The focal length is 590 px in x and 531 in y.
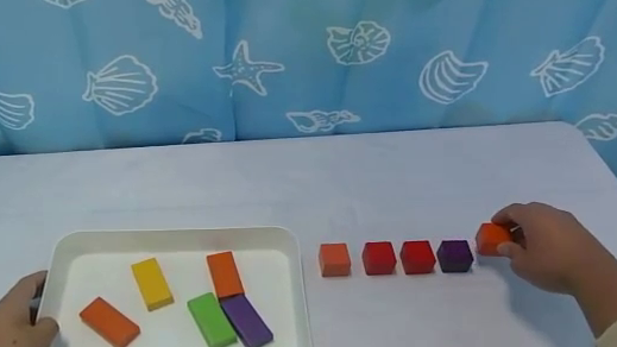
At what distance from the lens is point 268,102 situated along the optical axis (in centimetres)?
78.9

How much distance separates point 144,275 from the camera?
641 mm

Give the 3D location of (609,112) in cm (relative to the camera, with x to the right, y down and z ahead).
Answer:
(43.1, -9.9, 90.7)

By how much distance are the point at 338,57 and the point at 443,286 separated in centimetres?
32.5

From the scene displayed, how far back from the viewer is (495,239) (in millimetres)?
684

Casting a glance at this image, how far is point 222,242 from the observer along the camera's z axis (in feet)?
2.269

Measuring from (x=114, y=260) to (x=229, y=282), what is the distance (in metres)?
0.134

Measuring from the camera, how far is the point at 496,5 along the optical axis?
0.739 m

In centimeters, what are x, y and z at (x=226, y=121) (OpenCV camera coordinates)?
(-11.2, -7.8, 78.8)

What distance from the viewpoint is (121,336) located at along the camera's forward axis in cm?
59.6

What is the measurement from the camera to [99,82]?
0.716 m

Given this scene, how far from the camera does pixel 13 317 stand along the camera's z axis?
20.55 inches

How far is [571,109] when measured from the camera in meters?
0.911

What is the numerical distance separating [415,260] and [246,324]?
20.9cm

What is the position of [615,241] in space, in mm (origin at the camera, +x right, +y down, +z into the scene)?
(350, 85, 730)

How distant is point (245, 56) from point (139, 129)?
0.194 m
